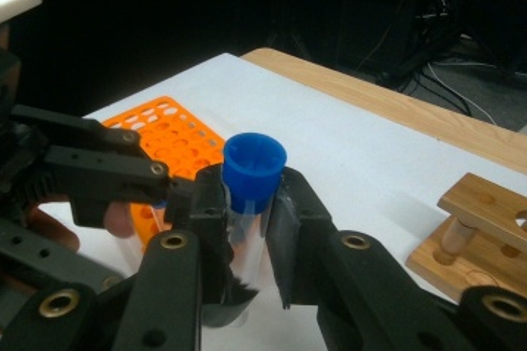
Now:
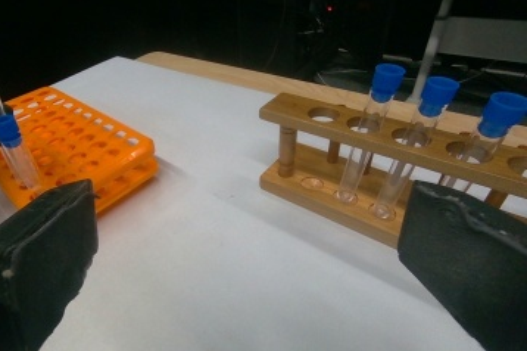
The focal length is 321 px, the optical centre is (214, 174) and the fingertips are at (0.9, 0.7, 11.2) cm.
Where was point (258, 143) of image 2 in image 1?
[398, 199]
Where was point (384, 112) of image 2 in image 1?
out of view
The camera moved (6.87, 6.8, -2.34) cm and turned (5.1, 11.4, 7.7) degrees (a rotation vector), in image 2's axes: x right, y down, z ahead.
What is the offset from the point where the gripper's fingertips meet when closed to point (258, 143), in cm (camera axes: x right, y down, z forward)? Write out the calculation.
Same point in image 1: (398, 199)
Lens distortion: small
Corrected for the turn = (398, 199) rotated by (-5.1, -11.4, -7.7) degrees = (325, 206)
Parallax in x = 325 - 258 = 67 px
Pixels from centre = 325 - 214 = 111 px
Depth = (focal length * move right - pixels from centre * move ahead) / parallax = (321 * 6.87 - 111 * (-2.34)) / 67 = (2205.27 - (-259.74)) / 67 = 2465.01 / 67 = 36.8 cm
Right of the camera = (x - centre x) * depth / focal length = (258 - 214) * 36.8 / 321 = 5.0 cm
Down from the camera = (y - centre y) * depth / focal length = (143 - 174) * 36.8 / 321 = -3.6 cm
Offset = (right, down, depth) - fingertips = (5.0, -3.6, 36.8) - (0.9, 0.7, 11.2) = (4.1, -4.3, 25.6) cm
Would closing now pinch that exact spot? no
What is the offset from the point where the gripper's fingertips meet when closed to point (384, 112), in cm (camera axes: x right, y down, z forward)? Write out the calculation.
Same point in image 1: out of view, so can't triangulate
Estimated depth ≈ 20.7 cm
Right of the camera = (x - centre x) * depth / focal length = (384 - 214) * 20.7 / 321 = 11.0 cm
Down from the camera = (y - centre y) * depth / focal length = (112 - 174) * 20.7 / 321 = -4.0 cm
Offset = (right, down, depth) - fingertips = (11.0, -4.0, 20.7) - (0.9, 0.7, 11.2) = (10.1, -4.7, 9.5) cm
Would closing now pinch that exact spot? no
